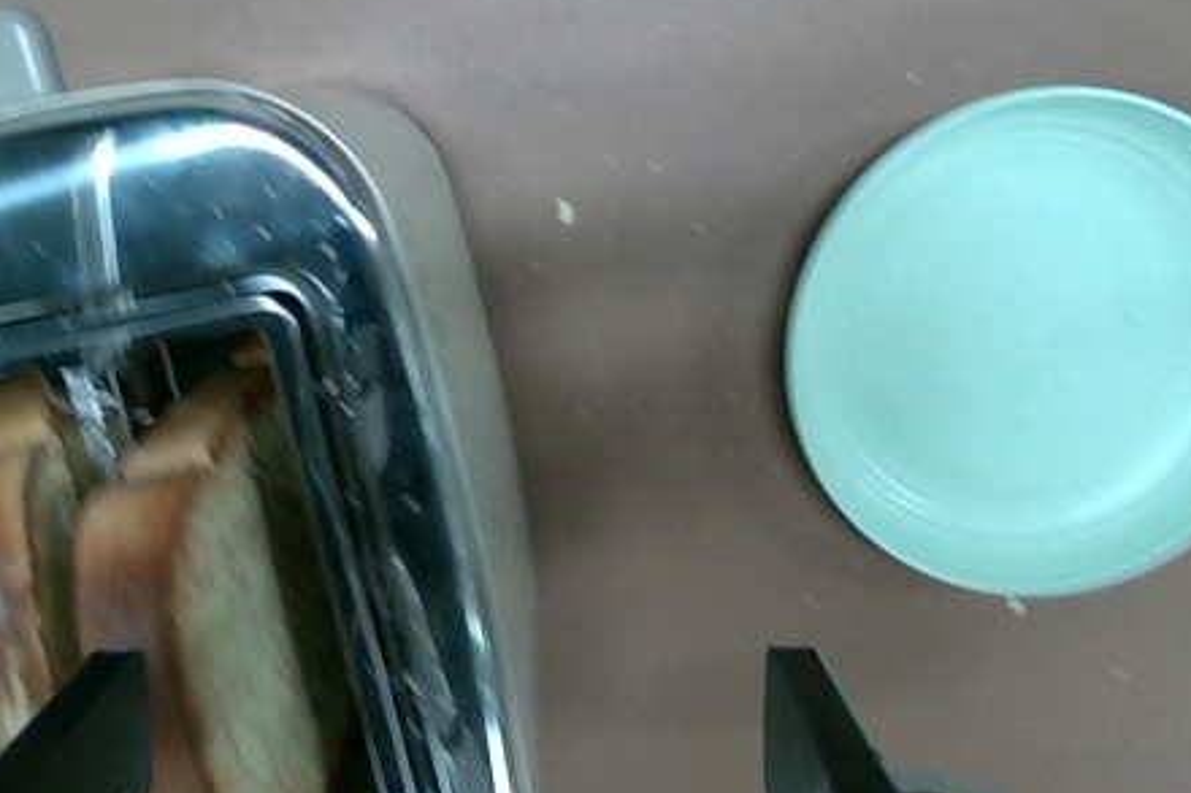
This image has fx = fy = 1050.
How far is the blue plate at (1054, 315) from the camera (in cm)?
39.8
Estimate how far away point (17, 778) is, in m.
0.12
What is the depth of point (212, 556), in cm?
22.3
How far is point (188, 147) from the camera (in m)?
0.23
